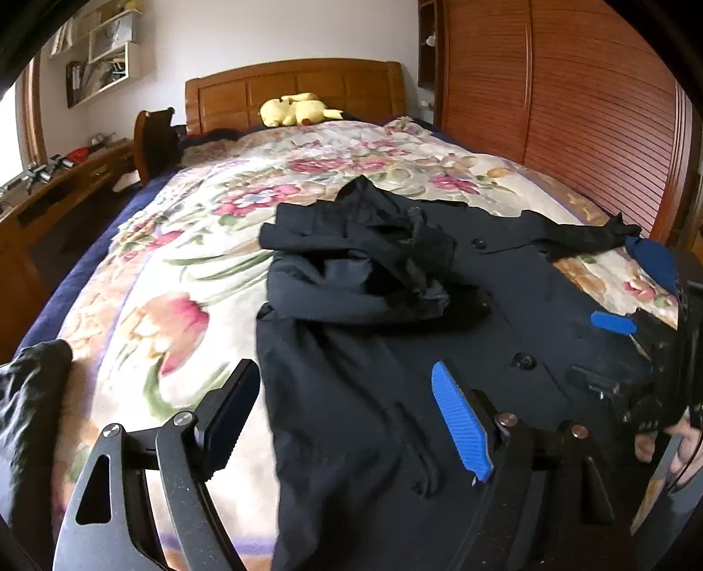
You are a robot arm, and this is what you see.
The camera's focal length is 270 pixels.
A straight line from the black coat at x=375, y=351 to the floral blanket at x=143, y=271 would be 41.8 centimeters long.
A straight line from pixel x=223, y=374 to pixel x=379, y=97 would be 187.8 centimeters long.
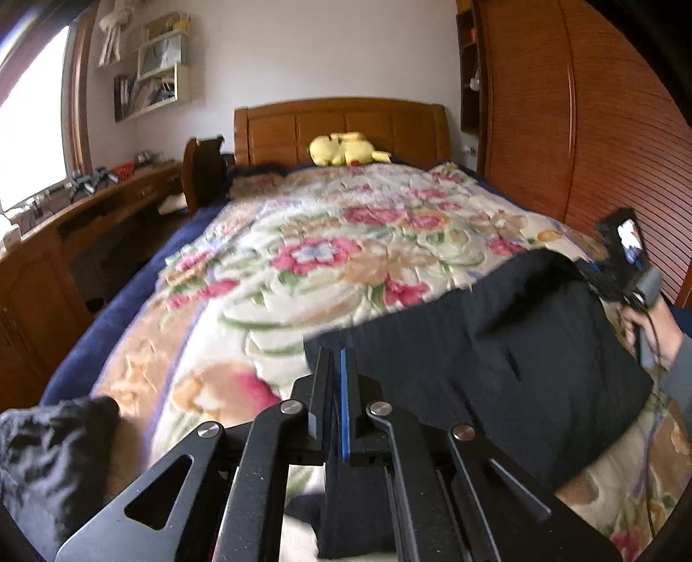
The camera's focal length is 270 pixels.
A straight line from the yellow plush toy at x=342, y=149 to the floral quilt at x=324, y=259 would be 107.3 centimeters long.
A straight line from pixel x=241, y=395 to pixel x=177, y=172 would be 170.7 centimeters long.
